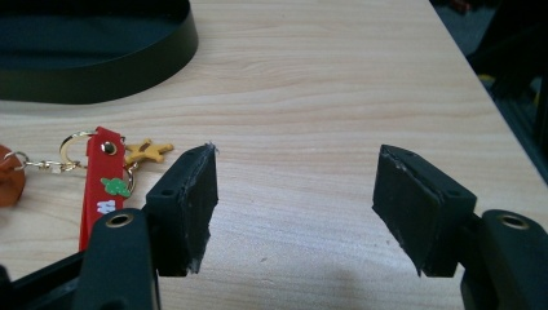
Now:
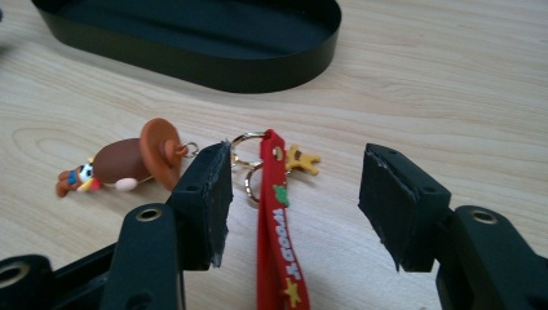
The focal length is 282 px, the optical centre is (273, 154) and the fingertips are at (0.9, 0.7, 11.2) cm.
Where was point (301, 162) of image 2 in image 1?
[146, 152]
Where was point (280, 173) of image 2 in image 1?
[114, 166]
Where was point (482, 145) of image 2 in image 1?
[330, 99]
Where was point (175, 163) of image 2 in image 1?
[4, 178]
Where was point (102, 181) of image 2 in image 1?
out of view
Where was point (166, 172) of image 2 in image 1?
out of view
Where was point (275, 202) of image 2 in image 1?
[105, 194]
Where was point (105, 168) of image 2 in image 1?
out of view
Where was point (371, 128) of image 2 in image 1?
[227, 107]
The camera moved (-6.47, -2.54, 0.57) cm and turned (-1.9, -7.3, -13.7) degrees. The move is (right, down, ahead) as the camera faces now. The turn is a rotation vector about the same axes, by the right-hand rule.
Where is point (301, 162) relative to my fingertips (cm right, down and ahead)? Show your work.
Same point in image 1: (146, 152)
Lens distortion: small
Corrected for the turn = (146, 152) rotated by (1.9, 7.3, 13.7) degrees = (191, 118)
Disparity in x = 191 - 301 = -110 px
Pixels from centre = 191 - 273 = -82 px
Depth = (focal length * move right - pixels from centre * move ahead) / disparity = (282 * (-6.47) - (-82) * 0.57) / (-110) = (-1824.54 - (-46.74)) / (-110) = -1777.8 / (-110) = 16.2 cm
Right of the camera = (x - centre x) * depth / focal length = (301 - 273) * 16.2 / 282 = 1.6 cm
Down from the camera = (y - centre y) * depth / focal length = (162 - 154) * 16.2 / 282 = 0.5 cm
Offset = (right, down, depth) - fingertips = (1.6, 0.5, 16.2) - (0.9, 0.7, 11.2) = (0.7, -0.2, 5.0) cm
Between the fingers? no
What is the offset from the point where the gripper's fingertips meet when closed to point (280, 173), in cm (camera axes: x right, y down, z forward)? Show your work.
Same point in image 1: (114, 166)
Lens distortion: small
Corrected for the turn = (114, 166) rotated by (1.9, 7.3, 13.7) degrees = (161, 125)
Disparity in x = 161 - 280 = -119 px
Pixels from centre = 161 - 273 = -112 px
Depth = (focal length * move right - pixels from centre * move ahead) / disparity = (282 * (-6.47) - (-112) * 0.57) / (-119) = (-1824.54 - (-63.84)) / (-119) = -1760.7 / (-119) = 14.8 cm
Right of the camera = (x - centre x) * depth / focal length = (280 - 273) * 14.8 / 282 = 0.4 cm
Down from the camera = (y - centre y) * depth / focal length = (173 - 154) * 14.8 / 282 = 1.0 cm
Offset = (right, down, depth) - fingertips = (0.4, 1.0, 14.8) - (0.9, 0.7, 11.2) = (-0.5, 0.3, 3.6) cm
Between the fingers? no
